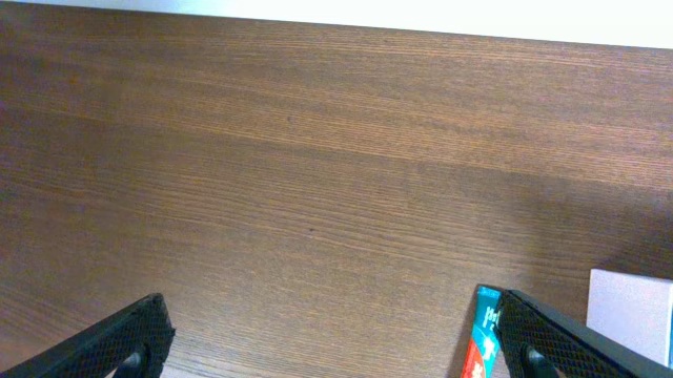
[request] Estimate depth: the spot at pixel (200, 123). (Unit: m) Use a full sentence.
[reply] From the lens, the spot at pixel (200, 123) is about 0.41 meters away.
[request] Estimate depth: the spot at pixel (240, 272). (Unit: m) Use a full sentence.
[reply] From the lens, the spot at pixel (240, 272) is about 0.38 meters away.
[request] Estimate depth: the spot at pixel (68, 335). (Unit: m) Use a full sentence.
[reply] From the lens, the spot at pixel (68, 335) is about 0.39 meters away.
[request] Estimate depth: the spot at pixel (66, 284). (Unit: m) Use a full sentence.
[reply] From the lens, the spot at pixel (66, 284) is about 0.40 meters away.
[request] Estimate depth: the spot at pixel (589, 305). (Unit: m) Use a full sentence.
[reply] From the lens, the spot at pixel (589, 305) is about 0.33 meters away.
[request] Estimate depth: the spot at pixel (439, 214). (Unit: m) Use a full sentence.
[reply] From the lens, the spot at pixel (439, 214) is about 0.36 meters away.
